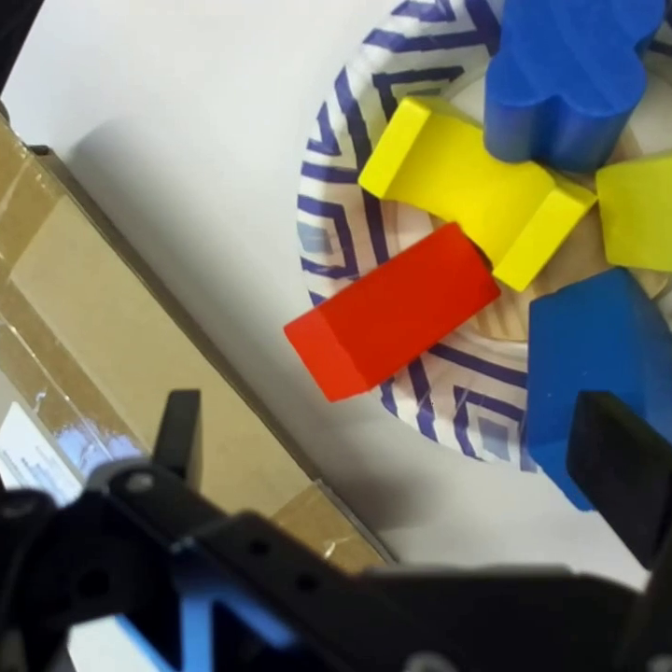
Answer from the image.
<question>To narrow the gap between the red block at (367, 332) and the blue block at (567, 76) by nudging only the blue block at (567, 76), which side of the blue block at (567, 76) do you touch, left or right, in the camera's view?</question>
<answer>right</answer>
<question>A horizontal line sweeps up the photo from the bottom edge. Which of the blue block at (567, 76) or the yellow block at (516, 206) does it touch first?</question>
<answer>the yellow block</answer>
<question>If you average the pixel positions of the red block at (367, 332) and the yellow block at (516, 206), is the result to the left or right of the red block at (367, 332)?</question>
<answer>right</answer>
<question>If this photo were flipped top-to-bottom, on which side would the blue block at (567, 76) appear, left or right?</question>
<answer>right</answer>
